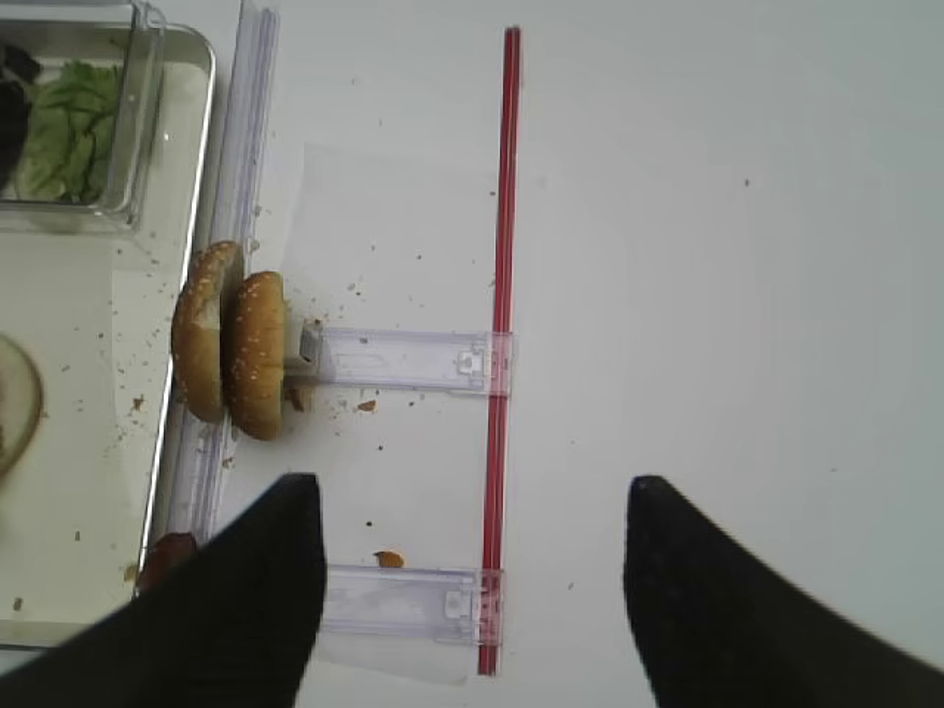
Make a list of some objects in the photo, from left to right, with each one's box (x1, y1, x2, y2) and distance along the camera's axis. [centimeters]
clear plastic container: [0, 0, 165, 233]; 45.3 cm
beige round plate: [0, 335, 43, 478]; 41.1 cm
white tray: [0, 28, 215, 646]; 43.4 cm
green lettuce: [16, 60, 121, 204]; 44.4 cm
dark red food piece: [137, 532, 198, 593]; 35.1 cm
clear plastic rail: [299, 324, 513, 395]; 43.3 cm
clear plastic rail: [322, 565, 503, 646]; 39.9 cm
red strip: [478, 27, 521, 676]; 42.7 cm

